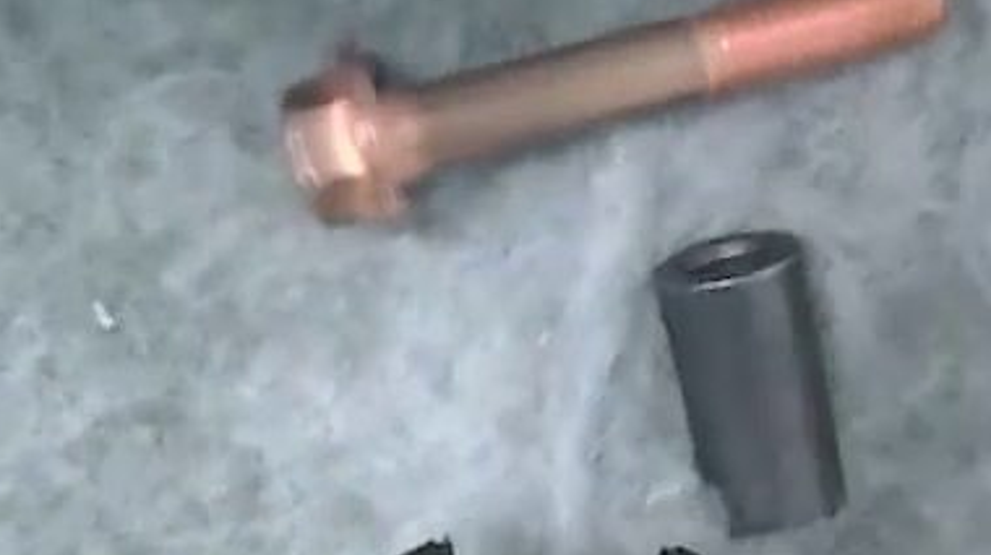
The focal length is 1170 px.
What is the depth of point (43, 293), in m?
0.138
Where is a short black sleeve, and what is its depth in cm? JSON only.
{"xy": [752, 379], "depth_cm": 14.5}
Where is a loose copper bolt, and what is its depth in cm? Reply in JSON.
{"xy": [595, 84], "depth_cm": 13.3}
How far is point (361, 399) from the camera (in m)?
0.148
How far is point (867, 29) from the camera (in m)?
0.137
